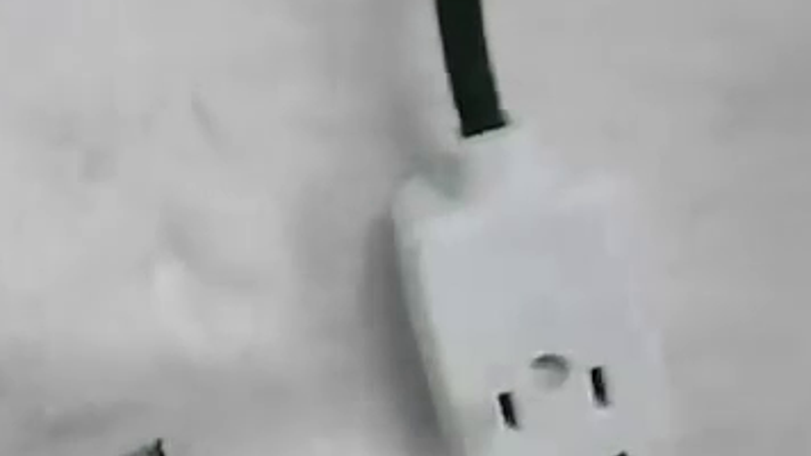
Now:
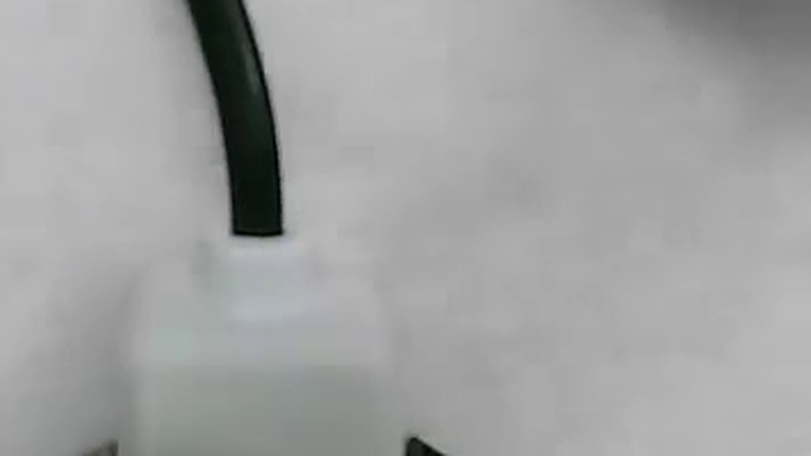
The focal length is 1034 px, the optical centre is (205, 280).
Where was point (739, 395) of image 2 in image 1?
out of view
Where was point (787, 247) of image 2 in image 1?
out of view
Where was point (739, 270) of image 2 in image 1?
out of view
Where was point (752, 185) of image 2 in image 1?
out of view
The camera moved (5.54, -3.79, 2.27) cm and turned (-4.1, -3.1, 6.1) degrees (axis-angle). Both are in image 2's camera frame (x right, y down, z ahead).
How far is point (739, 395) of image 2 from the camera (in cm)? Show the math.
In image 1: out of view, so can't triangulate
Estimated depth ≈ 11.3 cm
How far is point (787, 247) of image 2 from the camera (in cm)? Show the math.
In image 1: out of view, so can't triangulate
Estimated depth ≈ 10.3 cm
